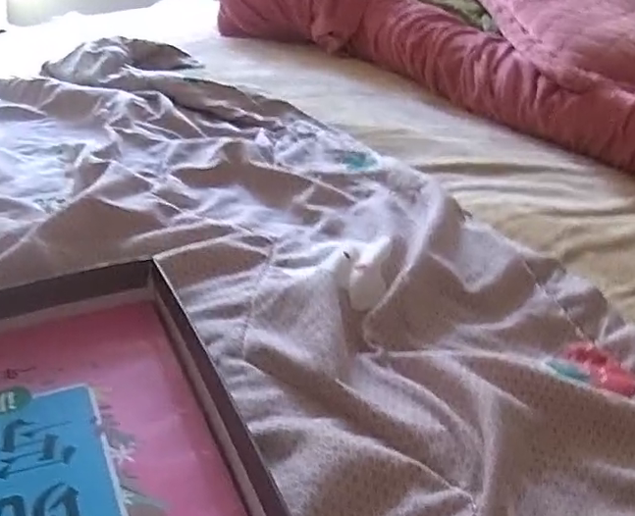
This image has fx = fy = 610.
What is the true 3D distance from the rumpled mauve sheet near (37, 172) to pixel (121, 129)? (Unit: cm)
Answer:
Roughly 10.1 centimetres.
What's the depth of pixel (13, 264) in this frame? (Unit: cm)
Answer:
36.7 centimetres, roughly.
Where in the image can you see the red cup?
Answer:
I can't spot any red cup.
